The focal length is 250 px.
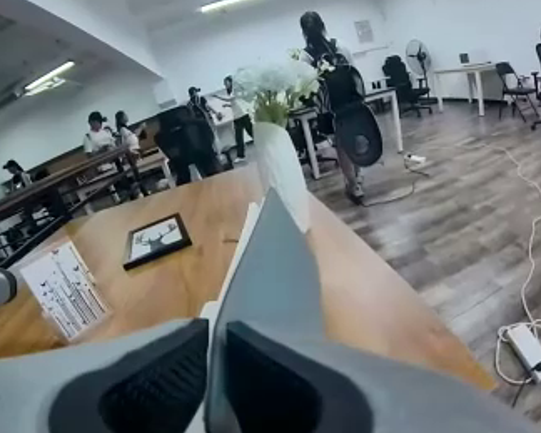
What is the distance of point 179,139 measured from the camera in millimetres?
1999

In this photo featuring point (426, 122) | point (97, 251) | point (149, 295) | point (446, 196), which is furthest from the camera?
point (426, 122)

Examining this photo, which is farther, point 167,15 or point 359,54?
point 359,54

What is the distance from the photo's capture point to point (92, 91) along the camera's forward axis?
13.312 feet

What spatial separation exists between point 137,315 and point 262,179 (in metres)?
0.30

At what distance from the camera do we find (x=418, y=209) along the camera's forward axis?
1.82m

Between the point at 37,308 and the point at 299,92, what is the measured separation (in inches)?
25.33

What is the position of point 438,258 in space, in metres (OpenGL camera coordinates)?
(0.945, -0.240, -1.343)

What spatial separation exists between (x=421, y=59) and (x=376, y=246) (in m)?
4.94

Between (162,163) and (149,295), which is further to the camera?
(162,163)

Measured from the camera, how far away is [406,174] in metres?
2.37

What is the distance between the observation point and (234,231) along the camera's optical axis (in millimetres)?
527

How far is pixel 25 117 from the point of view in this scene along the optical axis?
3.64 m

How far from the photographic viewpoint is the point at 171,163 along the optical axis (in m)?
2.18

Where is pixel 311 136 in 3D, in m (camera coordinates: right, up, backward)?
(0.459, 0.856, -2.679)

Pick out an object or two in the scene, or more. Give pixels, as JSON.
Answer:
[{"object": "cover", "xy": [273, 251]}]

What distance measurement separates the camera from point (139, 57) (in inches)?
125.13

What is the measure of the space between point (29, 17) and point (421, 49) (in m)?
6.09
